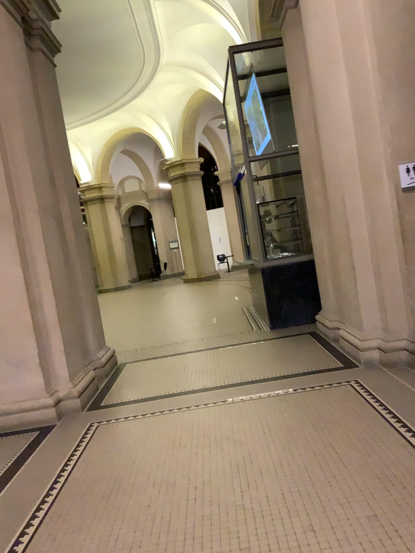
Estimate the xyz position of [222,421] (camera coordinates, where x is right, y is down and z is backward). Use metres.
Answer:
(0.13, 1.19, -3.62)

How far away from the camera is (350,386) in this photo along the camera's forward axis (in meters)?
3.90

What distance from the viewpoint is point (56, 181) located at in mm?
4980

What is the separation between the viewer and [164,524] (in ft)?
7.81

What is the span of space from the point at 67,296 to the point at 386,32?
12.9ft

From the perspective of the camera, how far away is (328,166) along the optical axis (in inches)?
183

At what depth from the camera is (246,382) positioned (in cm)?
447

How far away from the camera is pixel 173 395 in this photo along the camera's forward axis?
4.42 meters

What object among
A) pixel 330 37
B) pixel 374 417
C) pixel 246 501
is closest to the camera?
pixel 246 501

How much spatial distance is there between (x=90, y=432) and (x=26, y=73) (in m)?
3.60

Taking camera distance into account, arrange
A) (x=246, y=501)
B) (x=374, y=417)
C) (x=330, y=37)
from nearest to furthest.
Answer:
(x=246, y=501) → (x=374, y=417) → (x=330, y=37)

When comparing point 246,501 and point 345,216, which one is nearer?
point 246,501

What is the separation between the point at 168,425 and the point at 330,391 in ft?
4.54

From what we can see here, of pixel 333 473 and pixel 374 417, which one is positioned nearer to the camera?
pixel 333 473

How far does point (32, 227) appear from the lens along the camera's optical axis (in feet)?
14.3

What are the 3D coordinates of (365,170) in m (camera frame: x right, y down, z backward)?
(1.49, -0.93, -4.31)

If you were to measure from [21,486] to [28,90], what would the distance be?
373 cm

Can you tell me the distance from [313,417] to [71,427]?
207cm

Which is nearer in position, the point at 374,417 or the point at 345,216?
the point at 374,417

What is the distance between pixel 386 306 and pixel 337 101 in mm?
2002

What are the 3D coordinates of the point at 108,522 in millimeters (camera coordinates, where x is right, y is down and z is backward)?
(-531, 1361, -2484)

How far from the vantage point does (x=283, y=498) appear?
2441 mm

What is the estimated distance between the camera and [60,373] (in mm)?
4484
